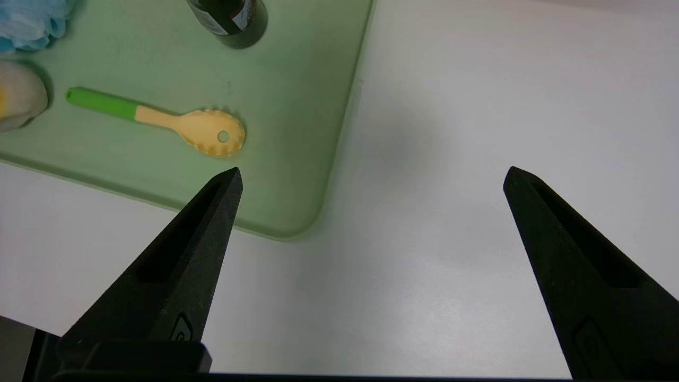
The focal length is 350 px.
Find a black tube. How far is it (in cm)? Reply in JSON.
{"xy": [227, 16], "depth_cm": 24.0}
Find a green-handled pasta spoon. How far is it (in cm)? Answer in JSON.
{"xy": [158, 117], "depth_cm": 28.7}
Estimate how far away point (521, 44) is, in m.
0.265
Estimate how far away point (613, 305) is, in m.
0.067
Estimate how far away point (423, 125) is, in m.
0.273
